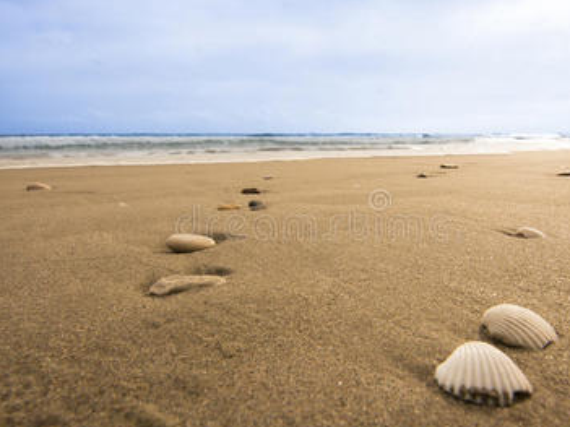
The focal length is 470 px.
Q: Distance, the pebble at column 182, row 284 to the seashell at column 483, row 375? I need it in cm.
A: Somewhere around 21.8 cm.
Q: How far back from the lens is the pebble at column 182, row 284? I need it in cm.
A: 34.9 cm, roughly.
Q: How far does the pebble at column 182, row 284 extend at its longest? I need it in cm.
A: It measures roughly 5.7 cm.
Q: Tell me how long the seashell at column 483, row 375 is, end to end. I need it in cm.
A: 4.9 cm, roughly.
